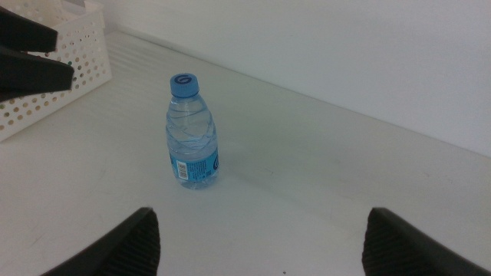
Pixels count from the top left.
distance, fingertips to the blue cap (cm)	29.5
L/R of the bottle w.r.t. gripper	left
